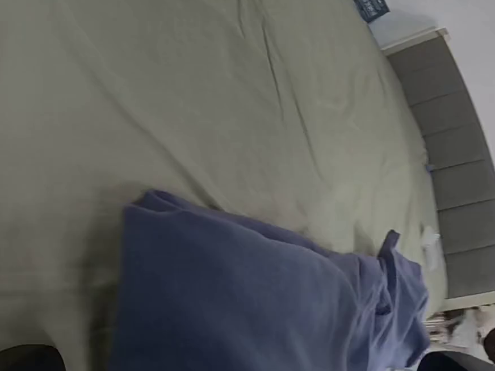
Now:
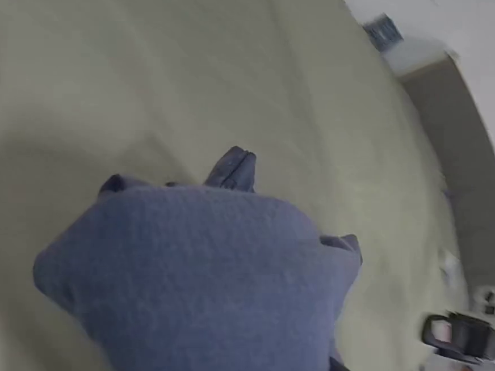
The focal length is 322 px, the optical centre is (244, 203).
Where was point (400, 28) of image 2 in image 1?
[388, 1]
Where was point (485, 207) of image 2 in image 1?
[470, 188]
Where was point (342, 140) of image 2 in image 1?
[295, 34]
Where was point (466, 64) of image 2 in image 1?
[455, 43]
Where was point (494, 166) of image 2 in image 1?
[481, 146]
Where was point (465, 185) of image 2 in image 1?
[449, 164]
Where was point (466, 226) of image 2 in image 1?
[449, 207]
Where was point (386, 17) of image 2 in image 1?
out of view
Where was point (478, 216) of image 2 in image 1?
[462, 198]
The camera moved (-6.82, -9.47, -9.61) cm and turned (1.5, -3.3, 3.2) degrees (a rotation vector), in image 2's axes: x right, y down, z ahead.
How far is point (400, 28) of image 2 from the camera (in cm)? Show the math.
In image 1: (388, 1)
Lens distortion: too large to triangulate
Estimated depth ~ 118.8 cm
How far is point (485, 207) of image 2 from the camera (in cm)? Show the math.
In image 1: (470, 188)
Lens distortion: too large to triangulate
Estimated depth ~ 104.8 cm
